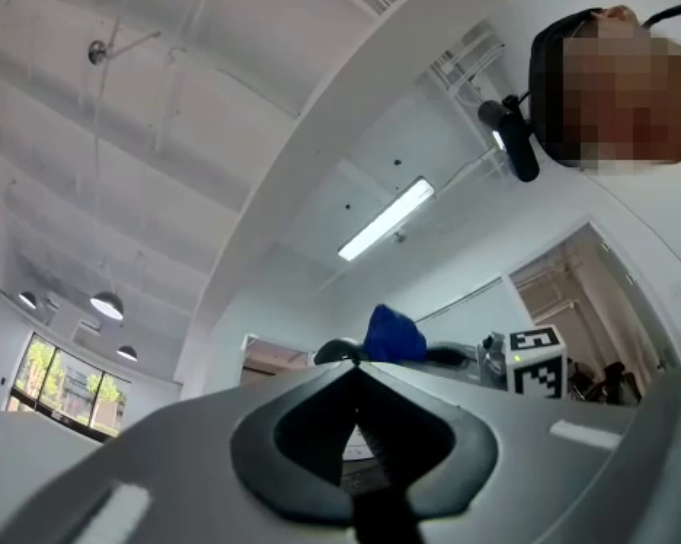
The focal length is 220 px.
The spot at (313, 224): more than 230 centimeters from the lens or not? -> Yes
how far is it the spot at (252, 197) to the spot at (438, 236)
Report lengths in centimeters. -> 242.4 centimeters
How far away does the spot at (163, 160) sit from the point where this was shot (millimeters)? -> 1851 millimeters
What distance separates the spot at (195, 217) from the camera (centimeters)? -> 220.8 centimeters
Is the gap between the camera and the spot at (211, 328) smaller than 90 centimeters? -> No
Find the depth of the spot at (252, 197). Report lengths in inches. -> 38.4 inches
